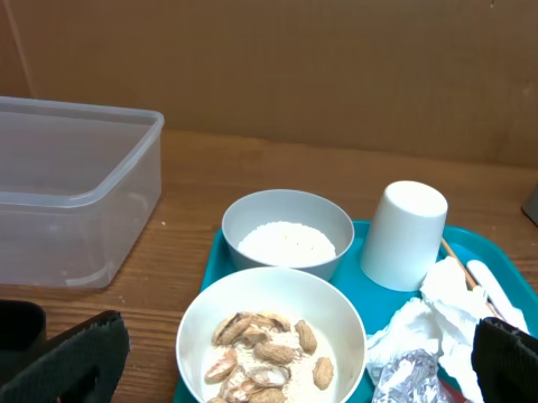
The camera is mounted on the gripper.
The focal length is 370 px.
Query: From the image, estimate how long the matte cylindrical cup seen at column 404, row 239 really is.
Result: It's about 0.101 m long.
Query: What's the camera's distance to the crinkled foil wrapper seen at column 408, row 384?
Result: Roughly 0.231 m from the viewpoint.
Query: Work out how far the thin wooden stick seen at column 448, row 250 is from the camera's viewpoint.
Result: About 0.373 m.
